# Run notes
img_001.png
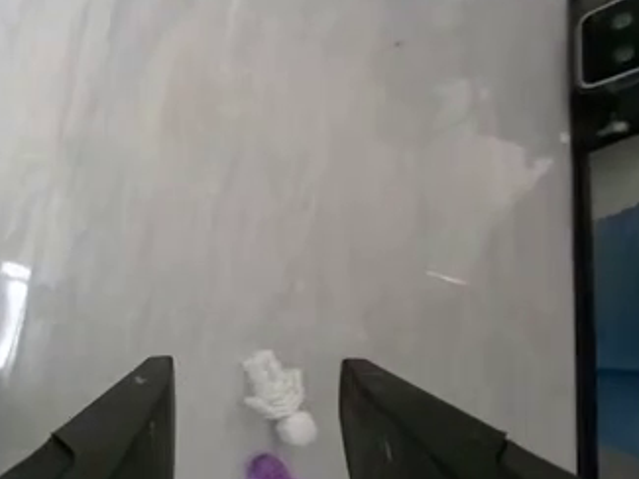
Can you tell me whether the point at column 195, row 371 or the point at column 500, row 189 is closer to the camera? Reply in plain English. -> Comparing the point at column 195, row 371 and the point at column 500, row 189, the smaller distance from the camera belongs to the point at column 195, row 371.
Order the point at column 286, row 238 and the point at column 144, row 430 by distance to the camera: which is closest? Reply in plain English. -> When the point at column 286, row 238 and the point at column 144, row 430 are compared by distance to the camera, the closer is the point at column 144, row 430.
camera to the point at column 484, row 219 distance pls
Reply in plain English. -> As far as I can tell, the point at column 484, row 219 is 0.308 m from the camera.
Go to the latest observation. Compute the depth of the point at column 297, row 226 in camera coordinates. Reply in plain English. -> Looking through the camera, the point at column 297, row 226 is about 0.245 m away.
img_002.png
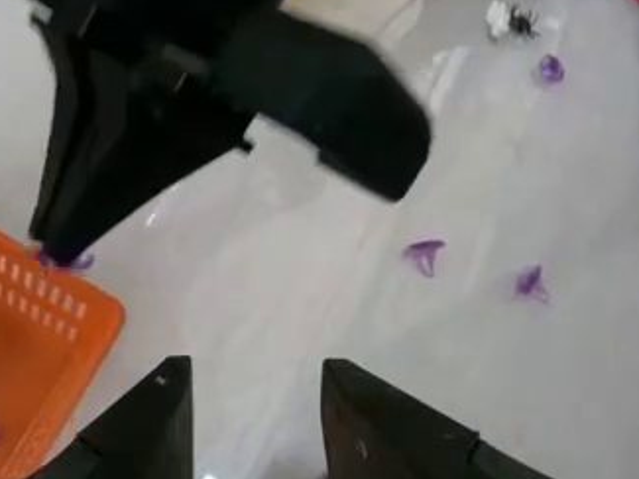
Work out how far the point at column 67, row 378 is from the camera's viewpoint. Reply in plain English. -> The point at column 67, row 378 has a depth from the camera of 0.284 m.
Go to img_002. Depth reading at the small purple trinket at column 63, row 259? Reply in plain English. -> The camera is separated from the small purple trinket at column 63, row 259 by 0.217 m.
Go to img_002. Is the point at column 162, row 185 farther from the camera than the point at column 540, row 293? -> No.
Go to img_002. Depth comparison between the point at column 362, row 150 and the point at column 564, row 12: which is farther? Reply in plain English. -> Between the point at column 362, row 150 and the point at column 564, row 12, the one lying at greater depth is the point at column 564, row 12.
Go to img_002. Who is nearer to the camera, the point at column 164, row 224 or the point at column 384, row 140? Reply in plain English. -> From the camera's viewpoint, the closer of the point at column 164, row 224 and the point at column 384, row 140 is the point at column 384, row 140.
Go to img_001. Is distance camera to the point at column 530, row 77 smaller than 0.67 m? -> Yes.
